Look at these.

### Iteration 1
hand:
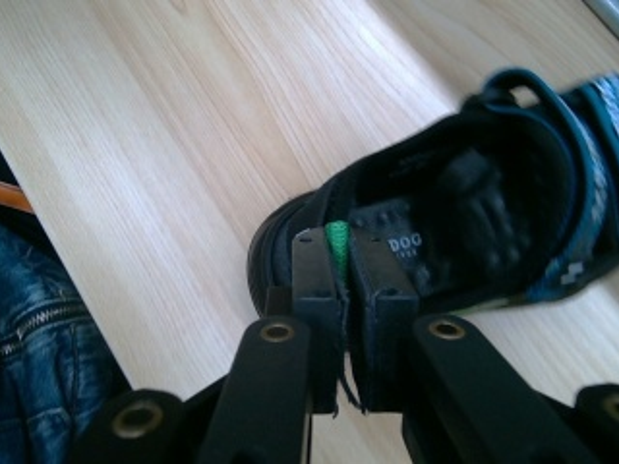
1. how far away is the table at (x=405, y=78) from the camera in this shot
about 21.6 cm
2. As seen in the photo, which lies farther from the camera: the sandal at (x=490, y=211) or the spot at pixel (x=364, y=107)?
the spot at pixel (x=364, y=107)
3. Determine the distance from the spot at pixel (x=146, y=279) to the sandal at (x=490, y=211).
about 16.3 cm

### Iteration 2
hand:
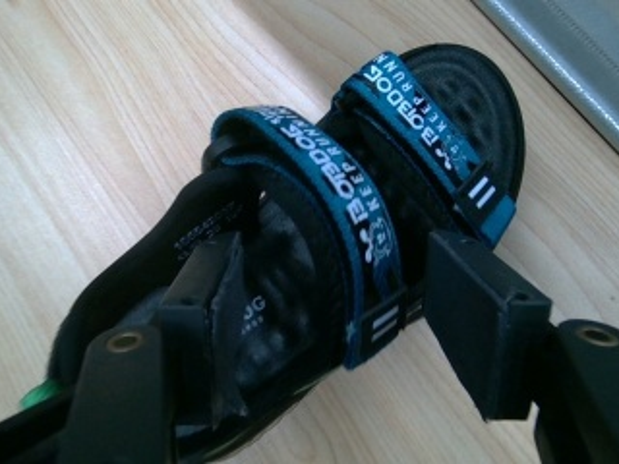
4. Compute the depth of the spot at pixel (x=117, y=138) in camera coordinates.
about 18.7 cm
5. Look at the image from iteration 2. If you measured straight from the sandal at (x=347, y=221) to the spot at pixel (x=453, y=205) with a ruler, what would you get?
about 3.7 cm
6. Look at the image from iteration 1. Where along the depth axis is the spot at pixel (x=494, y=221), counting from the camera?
about 12.3 cm
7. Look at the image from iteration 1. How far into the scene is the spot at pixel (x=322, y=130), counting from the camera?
about 21.5 cm
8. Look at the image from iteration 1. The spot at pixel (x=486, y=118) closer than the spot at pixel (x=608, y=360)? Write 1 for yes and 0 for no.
1
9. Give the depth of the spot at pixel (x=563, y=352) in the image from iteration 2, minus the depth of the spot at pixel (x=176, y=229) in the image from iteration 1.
-14.8 cm
